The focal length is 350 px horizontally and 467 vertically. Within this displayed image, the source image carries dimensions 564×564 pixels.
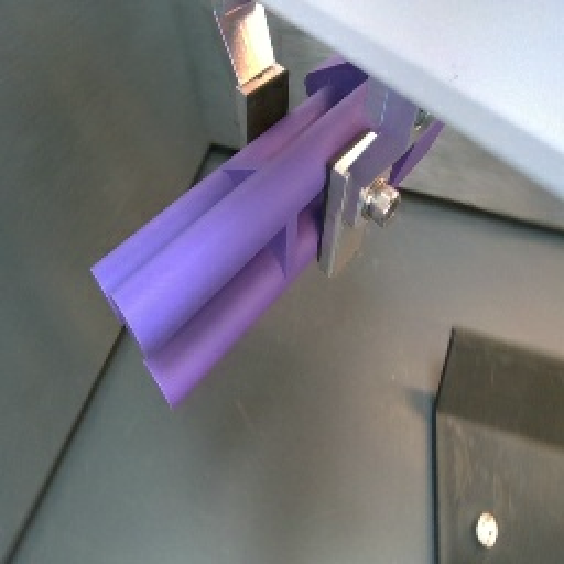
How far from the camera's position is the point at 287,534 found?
182 mm

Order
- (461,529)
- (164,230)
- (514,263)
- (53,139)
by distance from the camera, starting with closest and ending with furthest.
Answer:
(164,230) < (461,529) < (53,139) < (514,263)

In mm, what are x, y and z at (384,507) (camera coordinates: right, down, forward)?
(60, 93, 189)

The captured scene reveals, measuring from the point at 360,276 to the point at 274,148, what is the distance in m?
0.15

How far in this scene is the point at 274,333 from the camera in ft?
0.79

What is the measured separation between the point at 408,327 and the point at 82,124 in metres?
0.25

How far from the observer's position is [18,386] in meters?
0.18

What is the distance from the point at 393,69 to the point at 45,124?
0.22m

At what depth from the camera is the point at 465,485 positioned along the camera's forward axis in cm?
18.9

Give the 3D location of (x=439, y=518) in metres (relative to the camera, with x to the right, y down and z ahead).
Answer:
(0.087, 0.094, 0.181)

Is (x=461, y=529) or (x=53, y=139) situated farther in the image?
(x=53, y=139)

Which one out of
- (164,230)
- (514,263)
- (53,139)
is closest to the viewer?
(164,230)

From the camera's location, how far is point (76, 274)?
21.3 cm

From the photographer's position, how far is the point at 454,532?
0.18 m

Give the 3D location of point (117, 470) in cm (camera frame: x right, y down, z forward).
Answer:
(-9.0, 8.0, 19.5)

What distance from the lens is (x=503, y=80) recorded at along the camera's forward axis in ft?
0.20

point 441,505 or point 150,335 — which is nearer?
point 150,335

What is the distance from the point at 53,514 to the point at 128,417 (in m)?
0.05

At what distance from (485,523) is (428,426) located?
0.05m

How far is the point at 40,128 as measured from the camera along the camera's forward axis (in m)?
0.21

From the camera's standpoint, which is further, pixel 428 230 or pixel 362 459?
pixel 428 230

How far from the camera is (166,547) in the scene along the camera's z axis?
0.18m

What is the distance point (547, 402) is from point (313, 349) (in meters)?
0.14
